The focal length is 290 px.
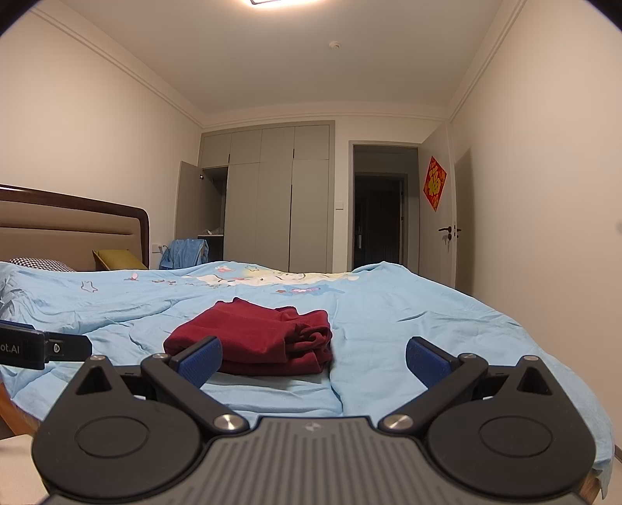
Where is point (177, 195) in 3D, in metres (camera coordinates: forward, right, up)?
(3.284, -1.755, 0.978)

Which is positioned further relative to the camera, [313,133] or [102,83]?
[313,133]

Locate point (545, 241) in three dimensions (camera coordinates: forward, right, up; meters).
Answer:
(1.408, 1.481, 0.196)

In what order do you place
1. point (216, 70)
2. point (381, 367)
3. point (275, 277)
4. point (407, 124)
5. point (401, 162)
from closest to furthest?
point (381, 367) → point (275, 277) → point (216, 70) → point (407, 124) → point (401, 162)

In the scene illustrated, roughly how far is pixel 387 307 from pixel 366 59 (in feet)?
9.175

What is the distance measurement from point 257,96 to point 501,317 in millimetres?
3761

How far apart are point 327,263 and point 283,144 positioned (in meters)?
1.652

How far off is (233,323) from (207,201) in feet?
12.925

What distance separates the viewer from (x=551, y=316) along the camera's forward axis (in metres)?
1.342

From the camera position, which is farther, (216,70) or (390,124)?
(390,124)

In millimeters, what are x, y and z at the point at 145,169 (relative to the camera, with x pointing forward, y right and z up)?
(2649, -1887, 1145)

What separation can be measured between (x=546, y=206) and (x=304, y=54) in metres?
2.588

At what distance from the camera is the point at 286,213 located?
3.475 m

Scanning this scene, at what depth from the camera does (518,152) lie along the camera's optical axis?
63.56 inches

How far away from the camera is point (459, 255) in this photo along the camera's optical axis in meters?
2.912

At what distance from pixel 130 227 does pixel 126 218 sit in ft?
0.323

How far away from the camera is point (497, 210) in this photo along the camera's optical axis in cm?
206.6

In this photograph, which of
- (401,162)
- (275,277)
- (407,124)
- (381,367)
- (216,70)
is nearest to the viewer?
(381,367)

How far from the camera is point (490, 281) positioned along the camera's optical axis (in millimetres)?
2194

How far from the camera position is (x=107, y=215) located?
1904 millimetres

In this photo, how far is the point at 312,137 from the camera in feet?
11.113

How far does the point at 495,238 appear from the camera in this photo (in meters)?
2.123

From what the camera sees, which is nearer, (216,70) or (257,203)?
(216,70)
